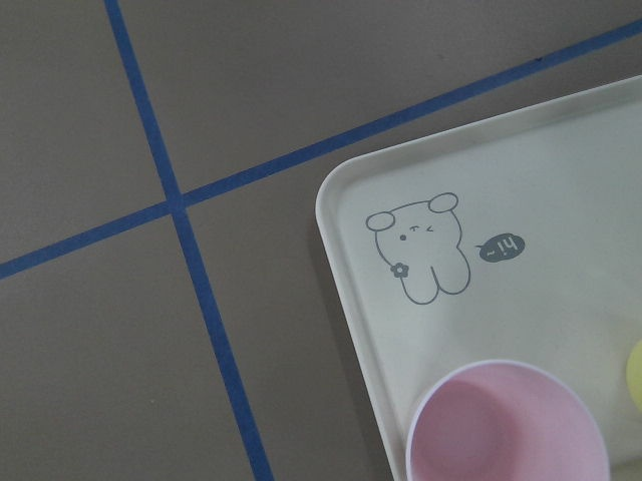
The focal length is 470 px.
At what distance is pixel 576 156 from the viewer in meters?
0.299

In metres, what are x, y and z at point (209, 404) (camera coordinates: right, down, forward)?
(-0.065, 0.094, 0.271)

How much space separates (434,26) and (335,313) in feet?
0.707

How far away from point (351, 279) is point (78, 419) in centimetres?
18.0

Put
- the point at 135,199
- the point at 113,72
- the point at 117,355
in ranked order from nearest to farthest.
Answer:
the point at 117,355 < the point at 135,199 < the point at 113,72

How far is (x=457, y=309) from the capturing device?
277 mm

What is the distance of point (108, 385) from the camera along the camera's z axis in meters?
0.277

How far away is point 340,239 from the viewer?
0.954 feet

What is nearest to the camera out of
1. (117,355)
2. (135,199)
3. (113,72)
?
(117,355)

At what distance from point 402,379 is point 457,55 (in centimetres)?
22.2

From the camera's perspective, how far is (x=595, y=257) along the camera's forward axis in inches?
11.08

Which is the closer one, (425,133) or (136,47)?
(425,133)

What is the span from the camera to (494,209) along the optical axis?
29.2cm

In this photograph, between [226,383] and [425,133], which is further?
[425,133]

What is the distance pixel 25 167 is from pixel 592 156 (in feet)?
1.236

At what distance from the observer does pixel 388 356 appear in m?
0.271

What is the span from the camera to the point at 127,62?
337 millimetres

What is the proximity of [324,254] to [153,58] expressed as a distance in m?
0.192

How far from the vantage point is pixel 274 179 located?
307 mm

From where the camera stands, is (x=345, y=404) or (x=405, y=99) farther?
(x=405, y=99)

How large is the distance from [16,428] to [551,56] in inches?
16.38

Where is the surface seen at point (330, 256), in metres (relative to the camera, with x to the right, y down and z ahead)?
(0.005, 0.008, 0.278)

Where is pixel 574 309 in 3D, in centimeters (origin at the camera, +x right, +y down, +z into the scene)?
(14.9, 3.9, 27.4)
